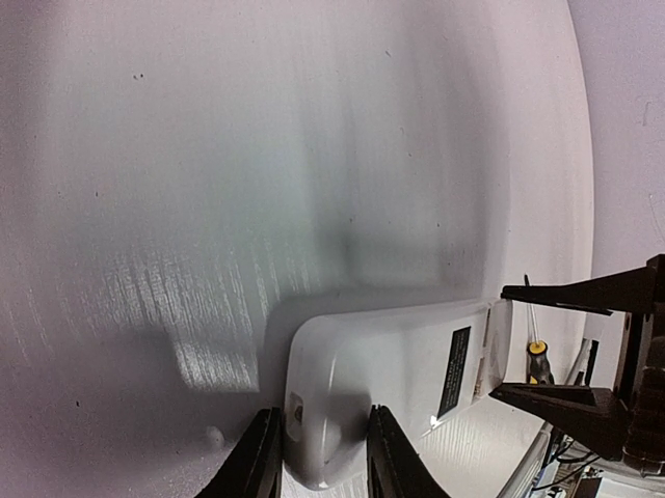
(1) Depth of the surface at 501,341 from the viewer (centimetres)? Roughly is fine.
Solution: 16 centimetres
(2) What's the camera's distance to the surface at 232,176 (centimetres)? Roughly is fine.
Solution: 8 centimetres
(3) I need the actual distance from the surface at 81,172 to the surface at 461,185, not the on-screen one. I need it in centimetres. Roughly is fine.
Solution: 15 centimetres
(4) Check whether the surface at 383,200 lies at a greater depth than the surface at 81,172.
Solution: yes
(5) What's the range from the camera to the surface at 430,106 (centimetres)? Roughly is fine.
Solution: 14 centimetres
